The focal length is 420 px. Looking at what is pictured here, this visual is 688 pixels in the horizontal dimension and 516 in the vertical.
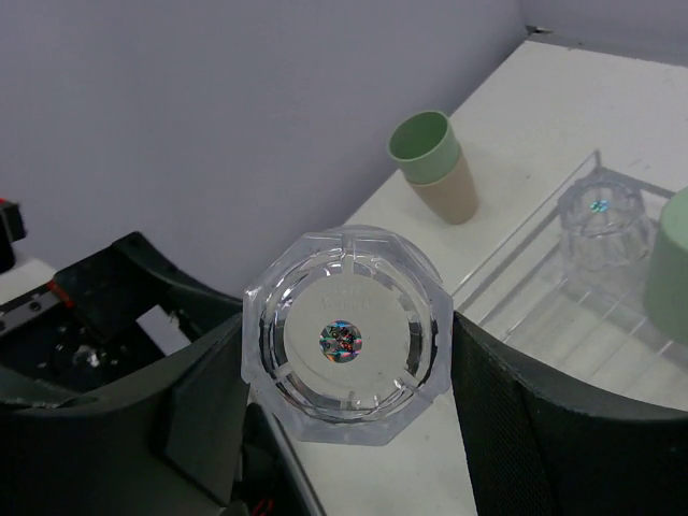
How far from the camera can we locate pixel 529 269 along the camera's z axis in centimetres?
49.9

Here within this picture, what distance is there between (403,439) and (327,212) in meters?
0.402

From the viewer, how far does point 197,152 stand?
0.576 meters

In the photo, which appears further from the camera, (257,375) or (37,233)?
(37,233)

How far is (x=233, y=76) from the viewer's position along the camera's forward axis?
550 mm

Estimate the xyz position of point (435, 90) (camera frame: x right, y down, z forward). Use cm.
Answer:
(14.3, -29.8, 72.2)

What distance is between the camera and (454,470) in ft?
1.421

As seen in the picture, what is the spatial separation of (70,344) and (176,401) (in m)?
0.204

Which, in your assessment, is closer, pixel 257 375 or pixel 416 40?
pixel 257 375

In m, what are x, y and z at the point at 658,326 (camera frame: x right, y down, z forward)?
(0.260, 0.052, 0.356)

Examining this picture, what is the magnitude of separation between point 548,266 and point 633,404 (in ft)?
1.501

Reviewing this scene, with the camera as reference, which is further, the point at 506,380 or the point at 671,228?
the point at 671,228

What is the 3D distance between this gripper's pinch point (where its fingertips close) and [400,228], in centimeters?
50.2

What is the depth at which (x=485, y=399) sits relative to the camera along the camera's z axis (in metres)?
0.106

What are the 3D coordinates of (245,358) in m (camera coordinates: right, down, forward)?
(-0.031, 0.027, 0.121)

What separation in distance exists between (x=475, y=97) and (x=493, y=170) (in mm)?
175

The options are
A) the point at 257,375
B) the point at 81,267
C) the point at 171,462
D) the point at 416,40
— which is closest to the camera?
the point at 171,462

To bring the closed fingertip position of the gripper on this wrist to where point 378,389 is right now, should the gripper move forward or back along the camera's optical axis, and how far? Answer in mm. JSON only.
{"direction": "back", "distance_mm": 29}

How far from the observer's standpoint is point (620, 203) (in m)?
0.347

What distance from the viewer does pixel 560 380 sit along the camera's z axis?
0.087m

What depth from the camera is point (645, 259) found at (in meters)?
0.369

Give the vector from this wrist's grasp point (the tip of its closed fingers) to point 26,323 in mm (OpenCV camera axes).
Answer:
(-178, 14, 80)

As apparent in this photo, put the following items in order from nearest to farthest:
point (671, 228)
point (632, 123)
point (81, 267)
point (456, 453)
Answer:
point (81, 267) < point (671, 228) < point (456, 453) < point (632, 123)

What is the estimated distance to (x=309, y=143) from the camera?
653 millimetres

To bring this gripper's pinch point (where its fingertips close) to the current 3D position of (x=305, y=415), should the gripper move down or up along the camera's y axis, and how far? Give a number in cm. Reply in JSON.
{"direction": "down", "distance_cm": 2.5}

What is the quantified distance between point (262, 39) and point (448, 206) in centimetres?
32.4

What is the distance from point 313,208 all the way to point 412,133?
250mm
